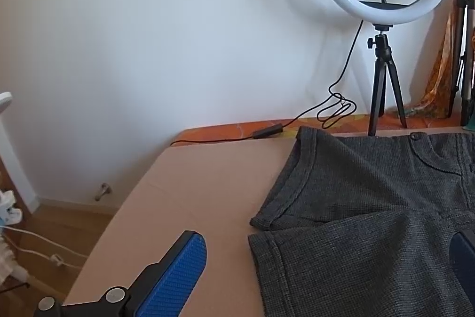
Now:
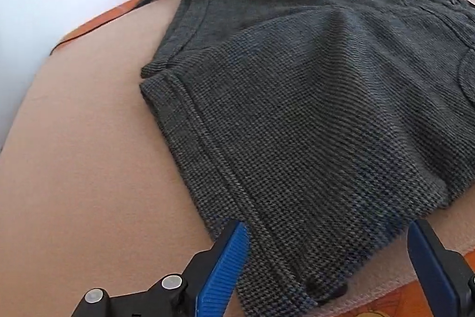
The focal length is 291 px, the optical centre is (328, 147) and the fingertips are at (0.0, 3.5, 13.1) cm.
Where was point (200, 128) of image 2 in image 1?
[285, 290]
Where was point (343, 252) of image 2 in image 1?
out of view
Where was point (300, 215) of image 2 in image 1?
out of view
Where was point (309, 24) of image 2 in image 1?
[380, 226]
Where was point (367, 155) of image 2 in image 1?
out of view
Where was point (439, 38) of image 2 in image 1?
out of view
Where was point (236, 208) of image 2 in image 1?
out of view
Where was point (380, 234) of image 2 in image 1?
out of view
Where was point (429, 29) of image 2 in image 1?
[474, 238]
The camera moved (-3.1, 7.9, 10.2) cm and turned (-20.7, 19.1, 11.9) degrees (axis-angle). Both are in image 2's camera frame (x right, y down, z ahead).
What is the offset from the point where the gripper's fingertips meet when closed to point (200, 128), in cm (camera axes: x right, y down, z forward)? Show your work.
Match in image 1: (285, 290)
Lens distortion: too large to triangulate
Depth by eye ≈ 19.5 cm
Right of the camera ≈ -9.2 cm
Down from the camera ≈ -1.3 cm
Offset = (right, down, depth) - fingertips = (-9.2, -1.3, 19.5) - (0.0, 3.5, 13.1) = (-9.2, -4.8, 6.4) cm
Between the fingers? no
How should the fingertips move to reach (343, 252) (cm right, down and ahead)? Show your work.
Match in image 1: out of view, so can't triangulate
Depth by eye ≈ 12.7 cm
Right of the camera ≈ 0.7 cm
Down from the camera ≈ 4.8 cm
Offset = (right, down, depth) - fingertips = (0.7, 4.8, 12.7) - (0.0, 3.5, 13.1) = (0.7, 1.3, -0.4) cm
Between the fingers? maybe
